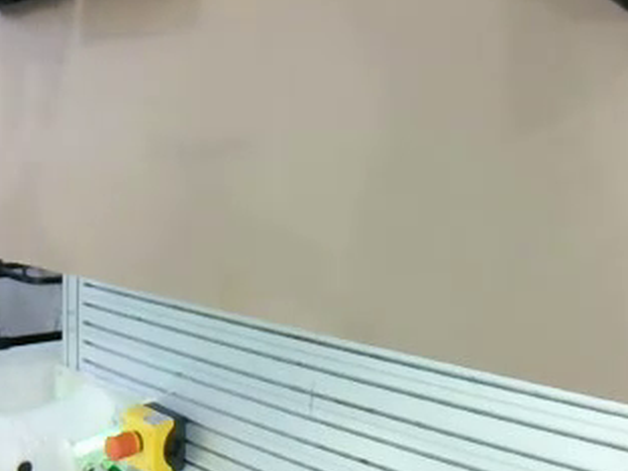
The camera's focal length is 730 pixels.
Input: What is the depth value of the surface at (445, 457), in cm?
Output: approximately 70.7 cm
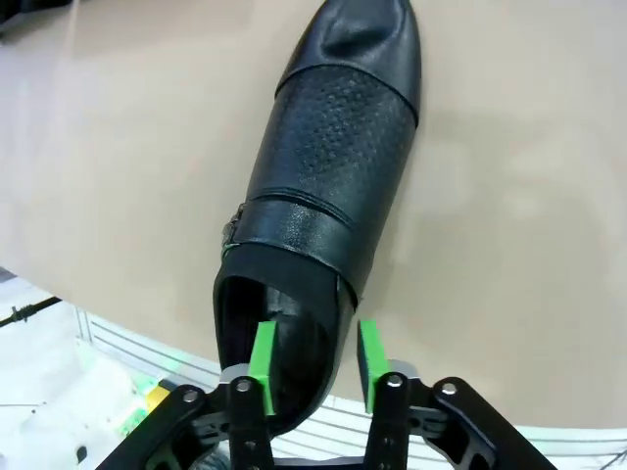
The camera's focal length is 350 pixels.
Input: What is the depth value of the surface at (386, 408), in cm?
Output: approximately 9.2 cm
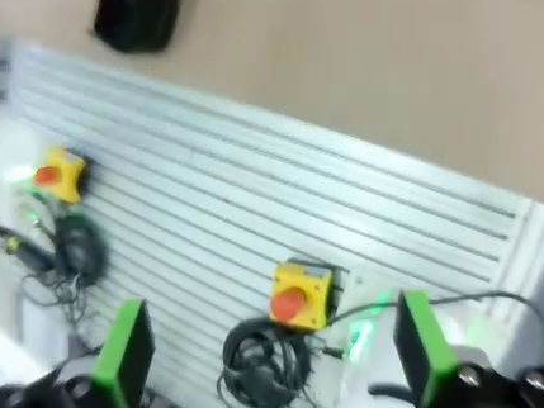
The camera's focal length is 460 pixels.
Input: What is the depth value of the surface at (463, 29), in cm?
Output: approximately 38.8 cm
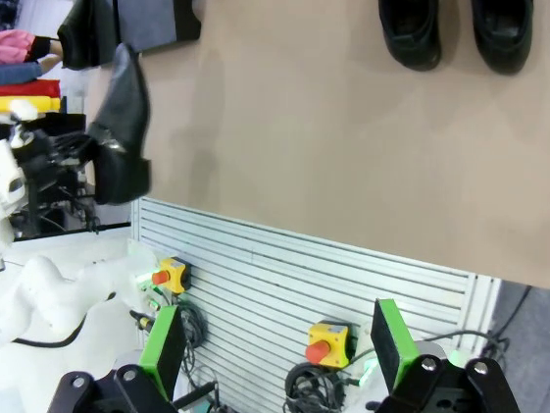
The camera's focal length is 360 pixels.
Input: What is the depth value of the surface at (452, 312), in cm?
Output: approximately 56.4 cm
